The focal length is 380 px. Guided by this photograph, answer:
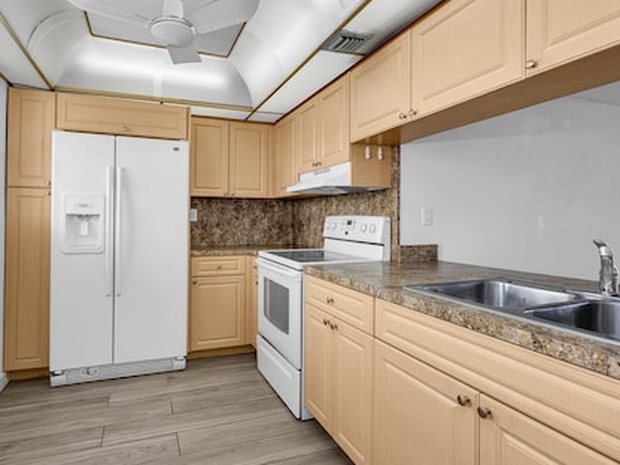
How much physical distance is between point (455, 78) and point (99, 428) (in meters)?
2.64

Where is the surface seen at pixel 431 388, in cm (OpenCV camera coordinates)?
(40, 53, 136)

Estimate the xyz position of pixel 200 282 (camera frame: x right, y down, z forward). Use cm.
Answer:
(-98, 43, 324)

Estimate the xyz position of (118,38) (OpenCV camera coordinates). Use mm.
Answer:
(-1435, -1452, 2630)

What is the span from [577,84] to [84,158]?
295 cm

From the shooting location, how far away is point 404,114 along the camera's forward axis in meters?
1.93

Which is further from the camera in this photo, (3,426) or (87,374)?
(87,374)

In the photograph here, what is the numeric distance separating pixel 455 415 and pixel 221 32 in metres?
2.64

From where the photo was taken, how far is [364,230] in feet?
8.96

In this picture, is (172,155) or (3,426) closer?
(3,426)

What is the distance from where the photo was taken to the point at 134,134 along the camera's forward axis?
2.89 meters

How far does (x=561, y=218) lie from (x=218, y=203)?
288 cm

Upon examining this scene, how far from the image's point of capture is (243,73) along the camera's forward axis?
120 inches

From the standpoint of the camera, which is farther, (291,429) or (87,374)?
(87,374)

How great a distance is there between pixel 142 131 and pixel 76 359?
1.83 meters

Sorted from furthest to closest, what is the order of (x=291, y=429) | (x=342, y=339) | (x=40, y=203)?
(x=40, y=203), (x=291, y=429), (x=342, y=339)

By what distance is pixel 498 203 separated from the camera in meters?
2.64

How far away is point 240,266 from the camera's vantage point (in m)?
3.39

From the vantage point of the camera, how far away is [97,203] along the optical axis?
107 inches

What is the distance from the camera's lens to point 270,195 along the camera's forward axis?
12.5ft

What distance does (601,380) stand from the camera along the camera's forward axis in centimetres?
89

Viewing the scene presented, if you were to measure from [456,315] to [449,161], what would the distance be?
1.58 meters

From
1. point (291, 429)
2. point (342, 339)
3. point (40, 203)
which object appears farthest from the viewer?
point (40, 203)
